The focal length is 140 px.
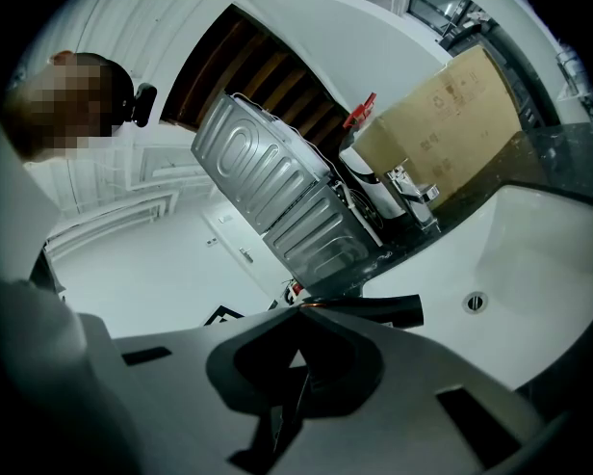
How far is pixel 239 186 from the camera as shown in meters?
0.790

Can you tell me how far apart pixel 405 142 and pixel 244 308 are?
7.949ft

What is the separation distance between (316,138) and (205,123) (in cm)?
174.0

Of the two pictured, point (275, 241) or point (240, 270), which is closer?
point (275, 241)

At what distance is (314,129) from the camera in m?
1.846

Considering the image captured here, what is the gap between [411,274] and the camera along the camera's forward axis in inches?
9.65

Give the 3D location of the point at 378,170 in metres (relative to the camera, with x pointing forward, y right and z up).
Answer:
(0.550, 0.359, 0.296)

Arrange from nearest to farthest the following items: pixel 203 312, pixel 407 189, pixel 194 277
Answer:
pixel 407 189 → pixel 203 312 → pixel 194 277

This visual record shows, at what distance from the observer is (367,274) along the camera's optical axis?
1.153 feet

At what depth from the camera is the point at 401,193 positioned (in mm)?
281

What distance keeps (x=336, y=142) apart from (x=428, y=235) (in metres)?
2.472

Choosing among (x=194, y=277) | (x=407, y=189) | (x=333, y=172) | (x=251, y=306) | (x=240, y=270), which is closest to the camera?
(x=407, y=189)

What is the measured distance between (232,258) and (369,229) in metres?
2.279

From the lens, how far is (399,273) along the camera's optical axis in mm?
274

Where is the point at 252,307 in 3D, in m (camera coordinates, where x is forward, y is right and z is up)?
(2.109, -0.689, -1.101)

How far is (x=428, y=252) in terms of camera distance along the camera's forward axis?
243 mm

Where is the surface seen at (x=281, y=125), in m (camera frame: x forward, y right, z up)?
(0.712, -0.089, 0.640)

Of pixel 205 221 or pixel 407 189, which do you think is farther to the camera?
pixel 205 221

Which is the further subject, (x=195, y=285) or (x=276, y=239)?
(x=195, y=285)

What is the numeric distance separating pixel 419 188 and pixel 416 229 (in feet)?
0.454

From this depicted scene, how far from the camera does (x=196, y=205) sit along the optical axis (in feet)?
7.852

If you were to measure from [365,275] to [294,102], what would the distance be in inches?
80.93

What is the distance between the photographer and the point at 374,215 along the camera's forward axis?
926 mm
